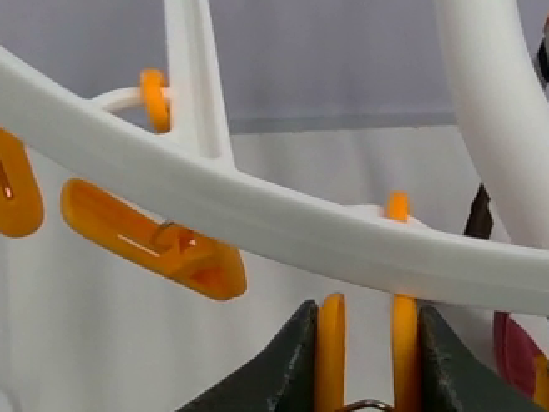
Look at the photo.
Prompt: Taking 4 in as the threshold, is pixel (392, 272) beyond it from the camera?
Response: Yep

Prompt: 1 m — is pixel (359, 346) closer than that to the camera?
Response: Yep

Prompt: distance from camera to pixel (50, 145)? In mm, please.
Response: Estimated at 134 mm.

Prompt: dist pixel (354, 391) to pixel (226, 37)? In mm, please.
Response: Close to 329 mm.

